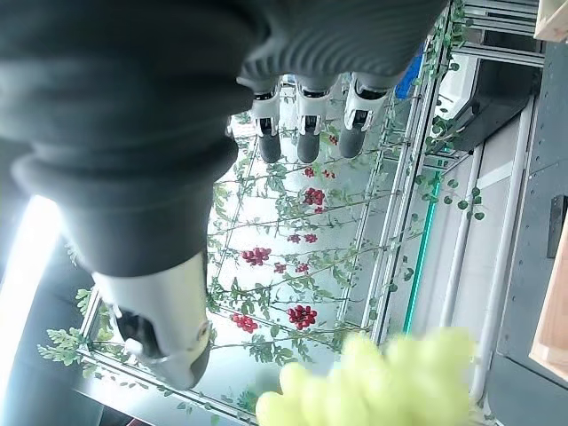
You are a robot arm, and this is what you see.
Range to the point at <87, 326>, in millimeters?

1047 mm

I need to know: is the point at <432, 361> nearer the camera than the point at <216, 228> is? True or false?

true

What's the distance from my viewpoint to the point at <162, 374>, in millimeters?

80 mm

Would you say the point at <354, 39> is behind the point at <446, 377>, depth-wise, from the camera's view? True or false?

false

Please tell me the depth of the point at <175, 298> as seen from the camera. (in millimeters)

69 mm

